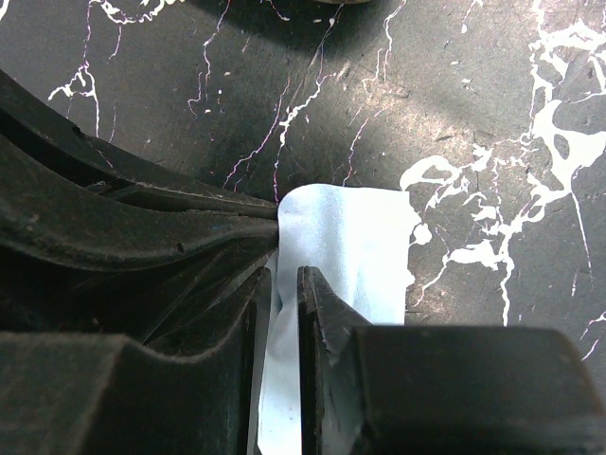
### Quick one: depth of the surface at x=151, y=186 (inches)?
The surface at x=151, y=186 sits 3.9 inches from the camera.

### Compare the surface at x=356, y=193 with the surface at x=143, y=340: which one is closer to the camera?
Comparing how far the surface at x=356, y=193 and the surface at x=143, y=340 are from the camera, the nearer is the surface at x=143, y=340.

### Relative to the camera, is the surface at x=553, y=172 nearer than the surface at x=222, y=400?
No.

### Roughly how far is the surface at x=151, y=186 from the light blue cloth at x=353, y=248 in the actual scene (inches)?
In the real scene, the surface at x=151, y=186 and the light blue cloth at x=353, y=248 are separated by 3.3 inches, point to point.

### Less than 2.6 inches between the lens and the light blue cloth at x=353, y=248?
No.

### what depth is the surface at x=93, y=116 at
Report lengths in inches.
From where the picture was taken, the surface at x=93, y=116 is about 6.3 inches away.

